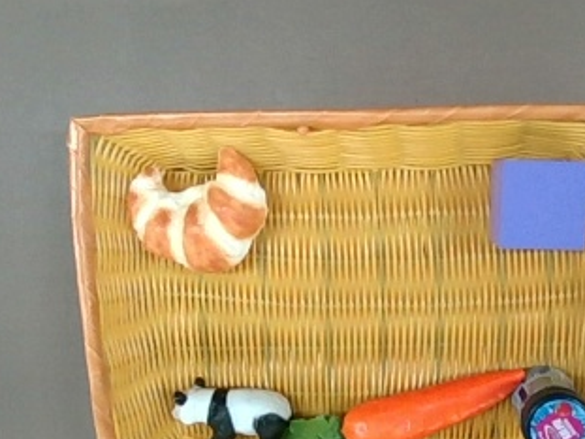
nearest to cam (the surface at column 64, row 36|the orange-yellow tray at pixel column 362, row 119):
The orange-yellow tray at pixel column 362, row 119.
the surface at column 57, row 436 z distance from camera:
61.4 centimeters.
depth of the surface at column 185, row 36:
58.7 centimeters.
